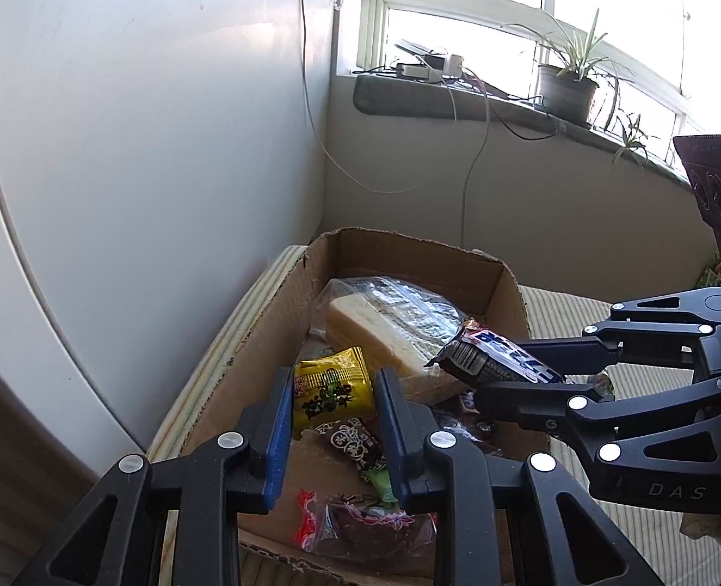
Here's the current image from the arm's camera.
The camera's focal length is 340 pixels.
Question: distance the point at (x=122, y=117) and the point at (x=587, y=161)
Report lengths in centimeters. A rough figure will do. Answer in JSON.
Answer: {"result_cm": 77}

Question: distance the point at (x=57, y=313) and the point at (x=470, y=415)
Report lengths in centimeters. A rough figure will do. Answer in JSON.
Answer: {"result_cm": 24}

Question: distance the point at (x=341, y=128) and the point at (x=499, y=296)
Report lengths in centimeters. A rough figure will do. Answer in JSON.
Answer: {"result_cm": 49}

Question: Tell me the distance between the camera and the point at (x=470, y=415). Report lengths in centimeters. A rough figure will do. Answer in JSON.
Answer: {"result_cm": 19}

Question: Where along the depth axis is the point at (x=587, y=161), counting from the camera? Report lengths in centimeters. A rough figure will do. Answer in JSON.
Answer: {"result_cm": 55}

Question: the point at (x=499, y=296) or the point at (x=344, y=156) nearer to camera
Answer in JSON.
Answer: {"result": "point at (x=499, y=296)"}

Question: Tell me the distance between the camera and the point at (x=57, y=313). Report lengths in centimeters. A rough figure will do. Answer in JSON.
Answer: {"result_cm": 11}

